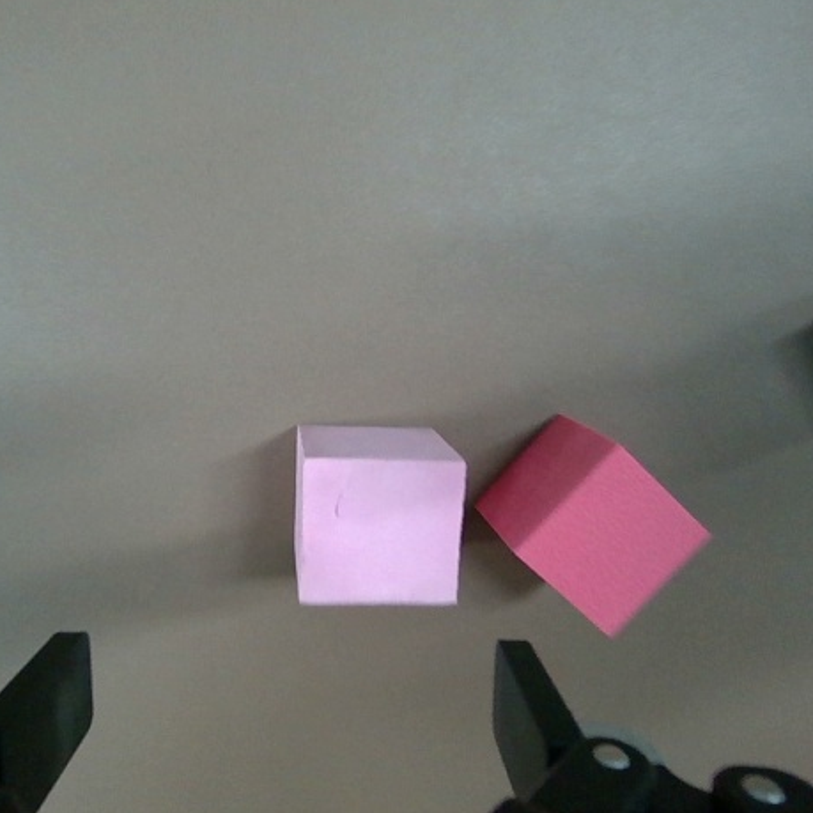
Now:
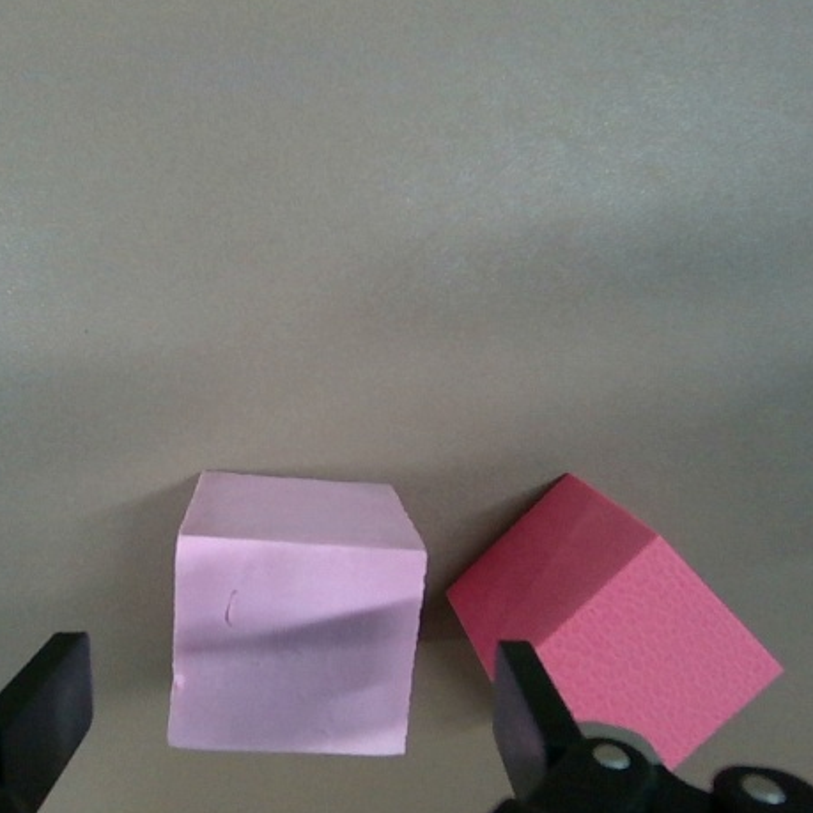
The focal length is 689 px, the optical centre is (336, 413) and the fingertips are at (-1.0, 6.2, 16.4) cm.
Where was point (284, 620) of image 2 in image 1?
[374, 511]
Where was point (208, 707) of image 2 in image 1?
[326, 575]
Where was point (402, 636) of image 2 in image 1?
[452, 519]
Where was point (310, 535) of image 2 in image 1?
[388, 455]
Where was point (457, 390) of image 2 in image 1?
[477, 357]
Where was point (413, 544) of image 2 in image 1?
[455, 458]
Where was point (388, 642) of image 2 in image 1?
[443, 524]
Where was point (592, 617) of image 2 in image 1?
[577, 502]
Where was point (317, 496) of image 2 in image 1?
[383, 436]
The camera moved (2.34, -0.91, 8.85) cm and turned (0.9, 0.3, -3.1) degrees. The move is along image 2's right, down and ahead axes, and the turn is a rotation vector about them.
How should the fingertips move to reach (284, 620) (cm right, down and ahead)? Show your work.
Match in image 1: (374, 511)
Lens distortion: small
With the camera's turn undone = (374, 511) rotated by (-0.9, -0.3, 3.1) degrees = (365, 524)
Disparity in y = 524 - 620 = -96 px
Pixels from centre = 524 - 413 = 111 px
Depth = (focal length × move down - pixels from centre × move ahead) / disparity = (689 × (-0.91) - 111 × 8.85) / (-96) = (-626.99 - 982.35) / (-96) = -1609.34 / (-96) = 16.8 cm
Right of the camera = (x - centre x) × depth / focal length = (284 - 336) × 16.8 / 689 = -1.3 cm
Down from the camera = (y - centre y) × depth / focal length = (620 - 413) × 16.8 / 689 = 5.0 cm
Offset = (right, down, depth) - fingertips = (-1.3, 5.0, 16.8) - (-1.0, 6.2, 16.4) = (-0.3, -1.2, 0.4) cm
Between the fingers? maybe
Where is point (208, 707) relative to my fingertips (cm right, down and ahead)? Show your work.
Match in image 1: (326, 575)
Lens distortion: small
With the camera's turn undone = (326, 575) rotated by (-0.9, -0.3, 3.1) degrees = (313, 586)
Disparity in y = 586 - 707 = -121 px
Pixels from centre = 586 - 413 = 173 px
Depth = (focal length × move down - pixels from centre × move ahead) / disparity = (689 × (-0.91) - 173 × 8.85) / (-121) = (-626.99 - 1531.05) / (-121) = -2158.04 / (-121) = 17.8 cm
Right of the camera = (x - centre x) × depth / focal length = (208 - 336) × 17.8 / 689 = -3.3 cm
Down from the camera = (y - centre y) × depth / focal length = (707 - 413) × 17.8 / 689 = 7.6 cm
Offset = (right, down, depth) - fingertips = (-3.3, 7.6, 17.8) - (-1.0, 6.2, 16.4) = (-2.3, 1.4, 1.4) cm
Between the fingers? maybe
